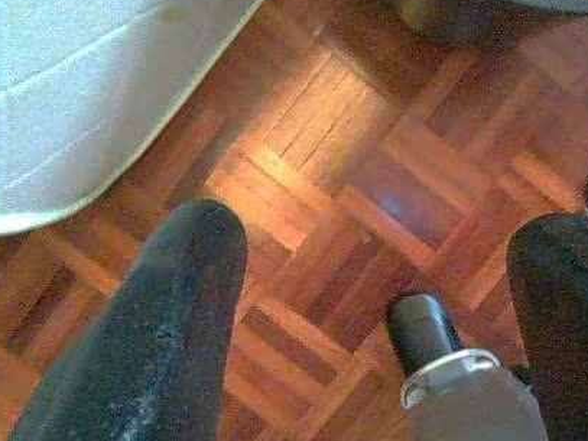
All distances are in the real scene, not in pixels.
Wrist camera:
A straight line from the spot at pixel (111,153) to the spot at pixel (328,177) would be 23.9 centimetres long.
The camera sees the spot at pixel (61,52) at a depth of 43.6 centimetres.
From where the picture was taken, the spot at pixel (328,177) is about 68.1 centimetres away.
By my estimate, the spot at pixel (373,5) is 65.3 centimetres from the camera.
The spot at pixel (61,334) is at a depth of 72.4 centimetres.
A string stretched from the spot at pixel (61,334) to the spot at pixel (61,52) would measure 40.1 centimetres.
